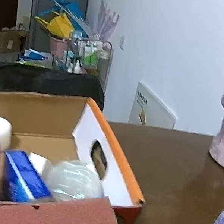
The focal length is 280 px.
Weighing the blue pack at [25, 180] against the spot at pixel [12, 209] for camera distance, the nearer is the spot at pixel [12, 209].
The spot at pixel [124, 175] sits 0.262 m from the camera.
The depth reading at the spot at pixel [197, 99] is 0.993 m.
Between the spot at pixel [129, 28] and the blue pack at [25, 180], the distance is 1.550 m.
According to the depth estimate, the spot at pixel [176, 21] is 1.166 m from the camera.
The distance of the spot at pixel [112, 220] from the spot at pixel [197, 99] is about 0.911 m.
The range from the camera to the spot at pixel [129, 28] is 1.659 m.
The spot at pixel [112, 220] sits 0.147 m from the camera.
